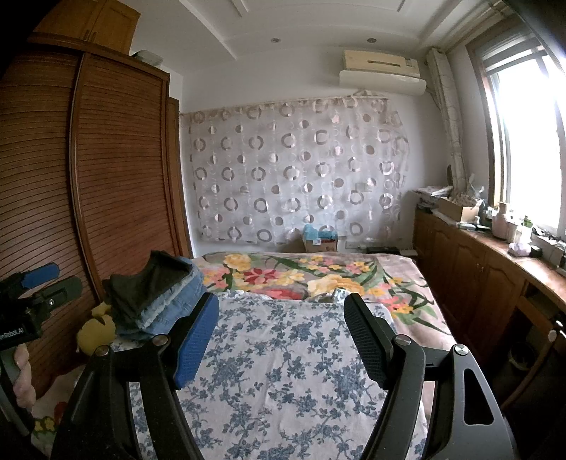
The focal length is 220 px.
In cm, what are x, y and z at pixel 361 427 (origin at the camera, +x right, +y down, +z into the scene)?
(11.9, 26.7, 22.9)

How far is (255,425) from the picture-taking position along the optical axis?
0.252 metres

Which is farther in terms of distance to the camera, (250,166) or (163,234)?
(250,166)

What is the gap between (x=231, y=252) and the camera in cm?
157.4

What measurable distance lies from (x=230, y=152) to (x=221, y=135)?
22.3cm

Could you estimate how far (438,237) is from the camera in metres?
1.493

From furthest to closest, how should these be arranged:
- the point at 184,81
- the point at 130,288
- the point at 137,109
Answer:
the point at 184,81
the point at 137,109
the point at 130,288

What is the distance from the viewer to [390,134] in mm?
1722

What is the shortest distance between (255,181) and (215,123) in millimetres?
788

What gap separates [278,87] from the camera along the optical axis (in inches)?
70.10

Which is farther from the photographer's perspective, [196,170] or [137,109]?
[196,170]

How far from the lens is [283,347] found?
42.3cm

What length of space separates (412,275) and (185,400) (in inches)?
49.42

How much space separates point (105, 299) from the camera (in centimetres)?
39.9

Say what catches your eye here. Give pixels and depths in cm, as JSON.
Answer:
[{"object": "wooden wardrobe", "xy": [116, 177], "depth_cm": 84.3}, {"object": "circle-pattern curtain", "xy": [293, 177], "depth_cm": 203.4}]

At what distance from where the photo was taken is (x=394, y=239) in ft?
6.573

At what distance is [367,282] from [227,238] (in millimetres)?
1628

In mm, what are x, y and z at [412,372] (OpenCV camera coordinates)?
(46, 44, 58)
